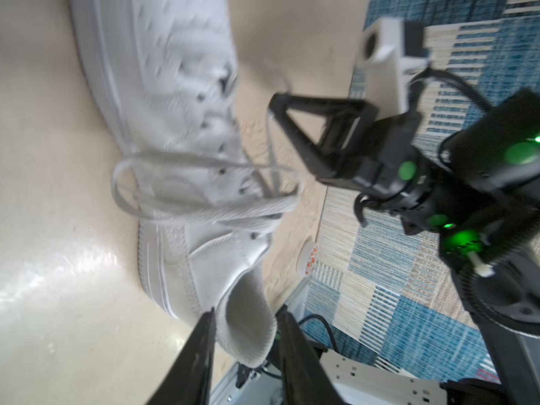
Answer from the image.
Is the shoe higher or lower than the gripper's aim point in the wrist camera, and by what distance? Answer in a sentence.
It's 9.6 centimeters up.

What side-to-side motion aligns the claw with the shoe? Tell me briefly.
Roughly 4.2 centimeters to the left for the shoe.

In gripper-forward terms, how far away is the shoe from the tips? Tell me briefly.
6.7 centimeters along the approach axis.

